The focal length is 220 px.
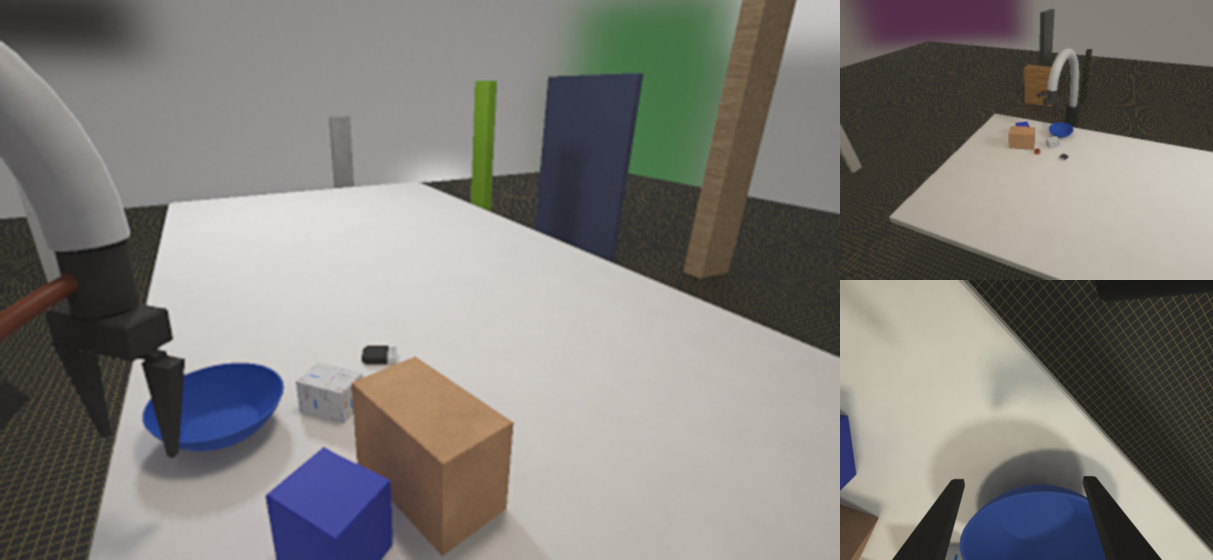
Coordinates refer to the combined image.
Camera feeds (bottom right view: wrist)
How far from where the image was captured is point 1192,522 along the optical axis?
1.19m

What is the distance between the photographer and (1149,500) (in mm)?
227

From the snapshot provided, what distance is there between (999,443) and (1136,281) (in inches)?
18.68

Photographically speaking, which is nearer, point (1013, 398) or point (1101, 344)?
point (1013, 398)

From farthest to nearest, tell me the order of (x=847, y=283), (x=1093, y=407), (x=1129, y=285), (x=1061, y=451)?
(x=1093, y=407)
(x=1129, y=285)
(x=1061, y=451)
(x=847, y=283)

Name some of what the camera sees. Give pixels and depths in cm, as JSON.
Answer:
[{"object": "bowl", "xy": [1032, 526], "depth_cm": 23.5}]

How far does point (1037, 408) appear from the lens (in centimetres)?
17.7

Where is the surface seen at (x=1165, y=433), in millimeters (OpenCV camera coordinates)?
(595, 59, 931)

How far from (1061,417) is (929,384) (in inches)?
4.23

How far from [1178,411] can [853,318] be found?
1042mm

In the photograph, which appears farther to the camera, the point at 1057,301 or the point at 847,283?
the point at 1057,301

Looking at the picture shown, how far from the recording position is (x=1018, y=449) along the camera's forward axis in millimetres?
194

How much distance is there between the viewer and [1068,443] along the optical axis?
0.630ft

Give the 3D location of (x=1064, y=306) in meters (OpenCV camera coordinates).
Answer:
(0.123, -0.367, 0.703)

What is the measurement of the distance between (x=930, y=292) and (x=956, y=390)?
0.07 meters

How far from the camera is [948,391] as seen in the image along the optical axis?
168 millimetres

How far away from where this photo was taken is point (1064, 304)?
2.300 ft

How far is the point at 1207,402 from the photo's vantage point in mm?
870
